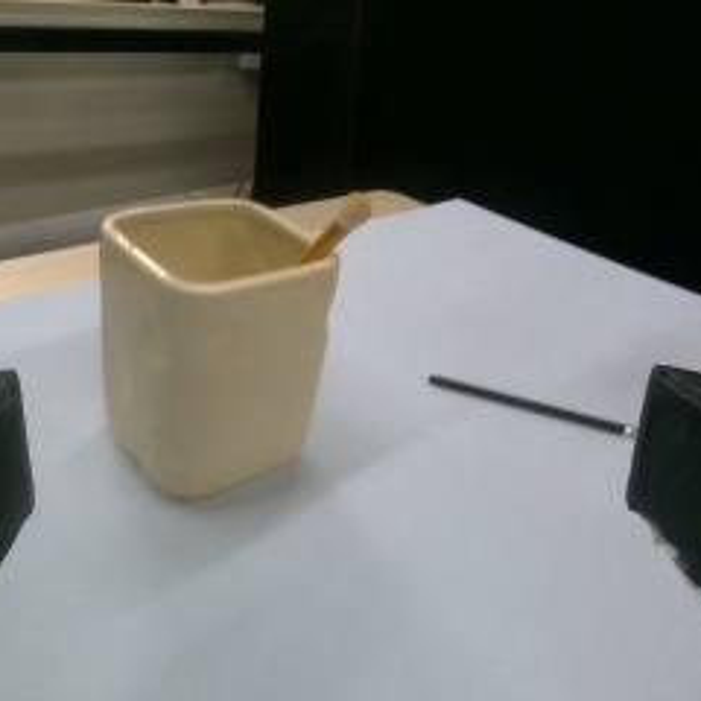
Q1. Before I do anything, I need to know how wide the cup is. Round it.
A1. ~4 inches

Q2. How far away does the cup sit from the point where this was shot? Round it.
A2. ~9 inches

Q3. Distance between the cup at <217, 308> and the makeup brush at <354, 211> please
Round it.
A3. ~3 inches

